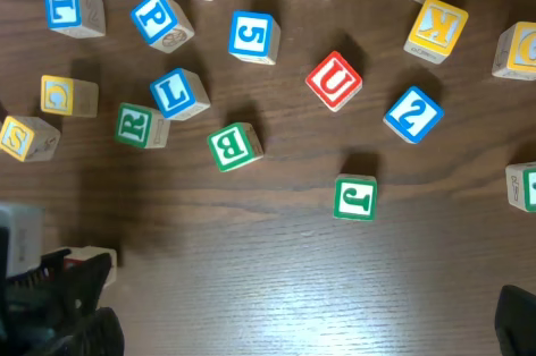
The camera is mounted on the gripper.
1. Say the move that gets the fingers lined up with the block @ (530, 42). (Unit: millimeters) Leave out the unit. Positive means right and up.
151, 62
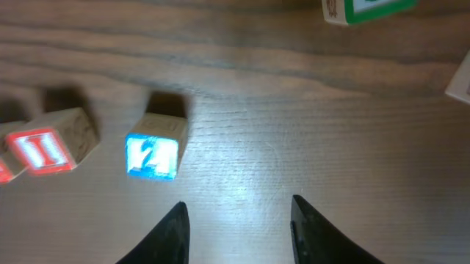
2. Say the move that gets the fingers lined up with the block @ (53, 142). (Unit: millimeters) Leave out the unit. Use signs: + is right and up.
-104, 8
